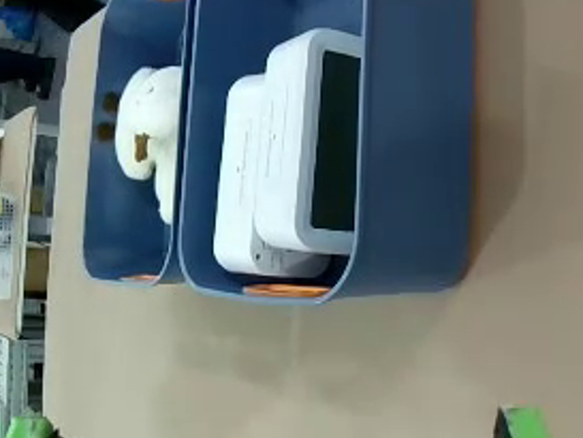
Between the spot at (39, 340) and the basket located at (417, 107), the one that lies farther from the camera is the spot at (39, 340).
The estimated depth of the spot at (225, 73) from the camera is 56.1 centimetres.
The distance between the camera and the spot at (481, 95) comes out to 44.6 centimetres.
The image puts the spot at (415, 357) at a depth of 47.5 centimetres.
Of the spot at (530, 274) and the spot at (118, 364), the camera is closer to the spot at (530, 274).
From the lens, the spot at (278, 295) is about 45.0 centimetres away.
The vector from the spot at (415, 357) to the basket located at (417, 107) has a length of 16.0 centimetres.
